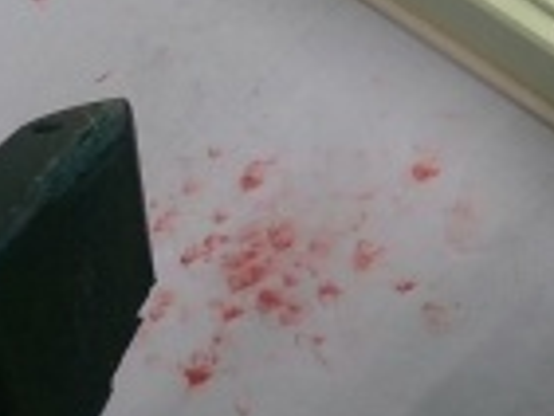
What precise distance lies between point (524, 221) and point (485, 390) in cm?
2.8

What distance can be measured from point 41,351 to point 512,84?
3.53 inches

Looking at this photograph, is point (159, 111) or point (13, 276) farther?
point (159, 111)

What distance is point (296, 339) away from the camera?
13.9cm

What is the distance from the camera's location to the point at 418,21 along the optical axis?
0.502ft

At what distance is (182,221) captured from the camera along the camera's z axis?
159mm

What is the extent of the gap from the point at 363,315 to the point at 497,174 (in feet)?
0.10

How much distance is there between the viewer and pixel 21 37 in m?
0.20

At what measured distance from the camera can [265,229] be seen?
0.15 meters

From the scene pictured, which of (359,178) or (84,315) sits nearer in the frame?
(84,315)

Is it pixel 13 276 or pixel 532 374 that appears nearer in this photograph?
pixel 13 276

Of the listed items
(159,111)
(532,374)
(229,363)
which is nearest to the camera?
(532,374)

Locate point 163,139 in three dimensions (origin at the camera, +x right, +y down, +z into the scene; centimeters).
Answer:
(-2.1, -1.3, 17.1)

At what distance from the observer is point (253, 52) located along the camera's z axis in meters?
0.17

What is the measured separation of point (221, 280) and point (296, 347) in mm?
20

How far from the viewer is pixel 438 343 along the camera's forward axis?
129mm

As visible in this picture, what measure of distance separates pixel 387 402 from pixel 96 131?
6.0 centimetres

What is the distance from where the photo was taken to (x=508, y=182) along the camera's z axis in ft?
0.45

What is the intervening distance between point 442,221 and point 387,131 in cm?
2.2

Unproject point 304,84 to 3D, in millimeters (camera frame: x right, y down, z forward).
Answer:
(6, -23, 163)

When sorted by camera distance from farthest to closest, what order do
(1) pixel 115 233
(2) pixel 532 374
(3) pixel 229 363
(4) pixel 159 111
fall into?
(4) pixel 159 111 > (3) pixel 229 363 > (2) pixel 532 374 > (1) pixel 115 233

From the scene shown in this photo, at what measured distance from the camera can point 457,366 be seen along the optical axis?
0.413 ft

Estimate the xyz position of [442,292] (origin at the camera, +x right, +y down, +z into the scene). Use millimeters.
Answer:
(26, 13, 132)
